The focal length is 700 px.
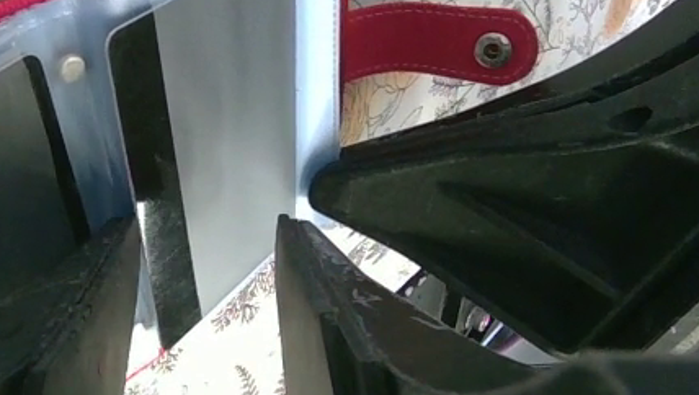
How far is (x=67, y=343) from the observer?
0.251 ft

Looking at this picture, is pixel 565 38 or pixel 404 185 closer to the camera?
pixel 404 185

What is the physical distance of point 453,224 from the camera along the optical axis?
0.624 ft

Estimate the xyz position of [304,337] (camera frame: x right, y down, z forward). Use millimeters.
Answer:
(-7, 20, 104)

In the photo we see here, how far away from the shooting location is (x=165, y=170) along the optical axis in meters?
0.143

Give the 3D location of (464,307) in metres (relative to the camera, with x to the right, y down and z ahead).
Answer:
(0.053, 0.052, 0.358)

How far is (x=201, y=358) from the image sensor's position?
202mm

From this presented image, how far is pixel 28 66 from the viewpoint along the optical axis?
107mm

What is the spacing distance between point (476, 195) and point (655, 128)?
0.043 meters

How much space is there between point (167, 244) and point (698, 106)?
0.372 ft

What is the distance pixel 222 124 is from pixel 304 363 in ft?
0.214

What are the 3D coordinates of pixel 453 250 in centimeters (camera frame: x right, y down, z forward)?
(2.6, 1.4, 19.4)

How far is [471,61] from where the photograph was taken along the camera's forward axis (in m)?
0.193

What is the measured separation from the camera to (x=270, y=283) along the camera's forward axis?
0.216 meters

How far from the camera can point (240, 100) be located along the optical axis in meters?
0.153

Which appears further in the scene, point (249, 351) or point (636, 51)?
point (249, 351)

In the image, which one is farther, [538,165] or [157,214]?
[538,165]

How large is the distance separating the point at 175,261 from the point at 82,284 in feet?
0.211

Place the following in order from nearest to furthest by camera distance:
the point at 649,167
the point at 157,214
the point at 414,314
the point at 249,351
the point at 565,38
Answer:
the point at 414,314 → the point at 157,214 → the point at 649,167 → the point at 249,351 → the point at 565,38

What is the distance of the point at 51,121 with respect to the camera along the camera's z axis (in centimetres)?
11.4

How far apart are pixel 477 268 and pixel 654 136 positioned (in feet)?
0.185

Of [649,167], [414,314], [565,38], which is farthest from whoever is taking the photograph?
[565,38]
